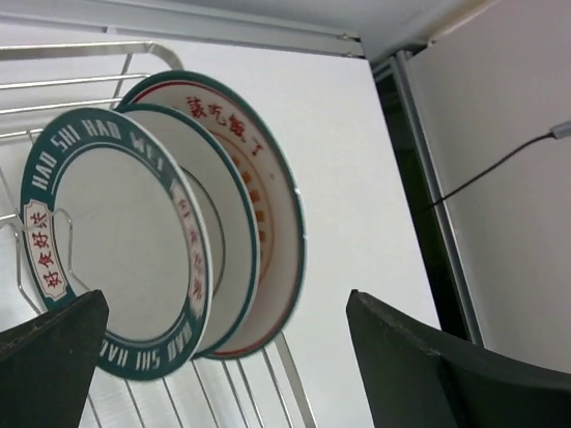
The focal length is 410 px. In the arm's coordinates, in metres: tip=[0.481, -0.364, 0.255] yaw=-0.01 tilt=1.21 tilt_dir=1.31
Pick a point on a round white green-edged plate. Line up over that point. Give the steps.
Round white green-edged plate: at (194, 93)
Spot straight below the gripper: (115, 327)
Offset right in the image: about 0.014 m
Offset up in the image: about 0.131 m
Image right, in the arm's axes = (cos(yaw), sin(yaw)) = (cos(-0.01), sin(-0.01)) = (1.000, -0.010)
Image up, in the arm's axes = (-sin(yaw), cos(yaw)) = (0.010, 1.000)
Move = offset right * image right + offset up * image up = 0.014 * (1.000, -0.010) + 0.131 * (0.010, 1.000) = (0.015, 0.131) m
New position = tip + move = (0.481, -0.364) + (0.015, 0.131) = (0.496, -0.233) m
Distance to move = sqrt(0.015^2 + 0.131^2) = 0.132 m
Lined up before moving (within 0.02 m)? 0.132 >= 0.02, so no
